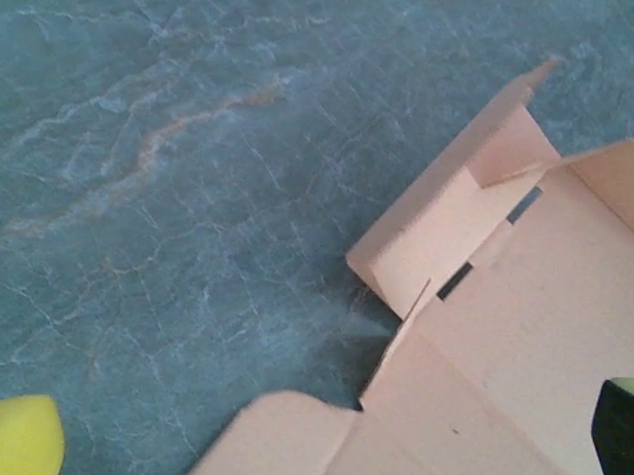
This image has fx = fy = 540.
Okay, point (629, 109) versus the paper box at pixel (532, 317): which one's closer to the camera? paper box at pixel (532, 317)
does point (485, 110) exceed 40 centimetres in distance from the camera Nope
